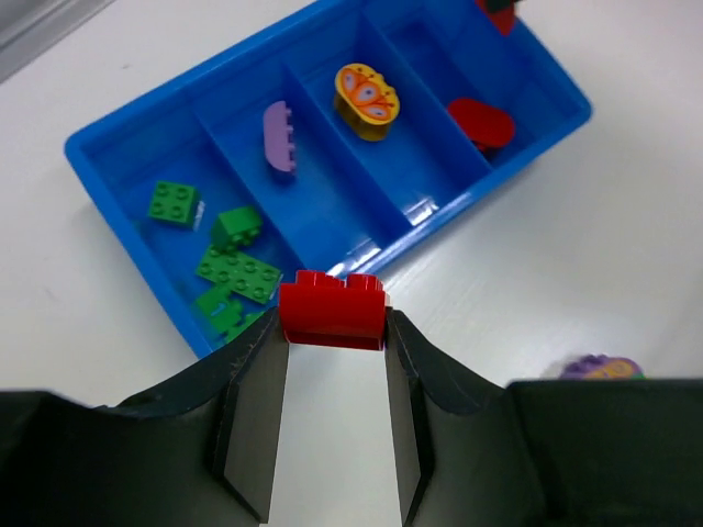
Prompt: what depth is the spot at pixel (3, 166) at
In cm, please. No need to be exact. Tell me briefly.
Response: I'd estimate 36 centimetres.

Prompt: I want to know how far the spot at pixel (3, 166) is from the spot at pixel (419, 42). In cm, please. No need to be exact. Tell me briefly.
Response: Straight line: 39 centimetres.

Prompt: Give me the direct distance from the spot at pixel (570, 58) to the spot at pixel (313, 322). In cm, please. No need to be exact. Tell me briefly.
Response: Just about 45 centimetres.

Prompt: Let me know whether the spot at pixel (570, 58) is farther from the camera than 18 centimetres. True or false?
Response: true

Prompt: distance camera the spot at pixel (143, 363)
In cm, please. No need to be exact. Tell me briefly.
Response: 34 centimetres.

